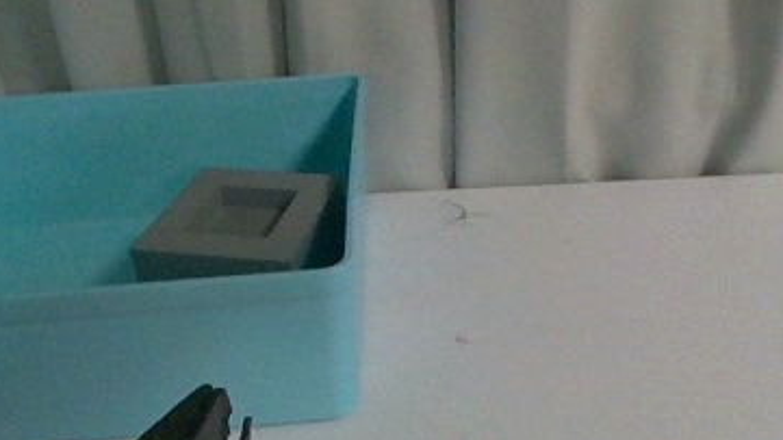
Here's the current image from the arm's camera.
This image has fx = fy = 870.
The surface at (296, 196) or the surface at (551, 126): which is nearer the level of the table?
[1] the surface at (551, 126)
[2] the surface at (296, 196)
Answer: [1] the surface at (551, 126)
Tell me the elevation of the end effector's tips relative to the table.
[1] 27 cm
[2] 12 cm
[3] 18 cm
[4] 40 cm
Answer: [1] 27 cm
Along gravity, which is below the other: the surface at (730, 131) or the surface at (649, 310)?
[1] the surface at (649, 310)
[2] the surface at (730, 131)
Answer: [1] the surface at (649, 310)
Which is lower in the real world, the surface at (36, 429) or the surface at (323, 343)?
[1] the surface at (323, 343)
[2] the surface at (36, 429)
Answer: [2] the surface at (36, 429)
